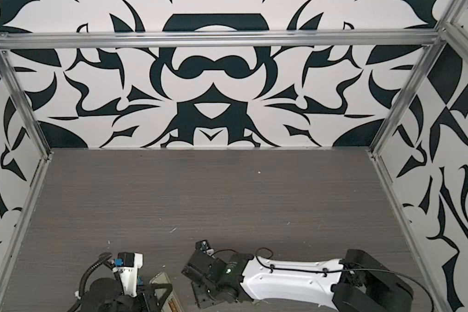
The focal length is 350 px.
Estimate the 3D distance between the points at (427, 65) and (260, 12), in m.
0.51
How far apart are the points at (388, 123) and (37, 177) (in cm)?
120.7
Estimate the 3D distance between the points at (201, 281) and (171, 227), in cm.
34.7
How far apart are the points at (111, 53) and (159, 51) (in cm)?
13.5
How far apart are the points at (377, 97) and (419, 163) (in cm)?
24.6
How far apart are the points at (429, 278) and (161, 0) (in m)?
1.05
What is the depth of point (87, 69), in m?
1.04
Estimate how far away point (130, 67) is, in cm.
103.5
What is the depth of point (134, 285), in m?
0.73
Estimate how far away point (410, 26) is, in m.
0.94
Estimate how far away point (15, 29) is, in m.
0.94
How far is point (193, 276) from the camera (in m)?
0.71
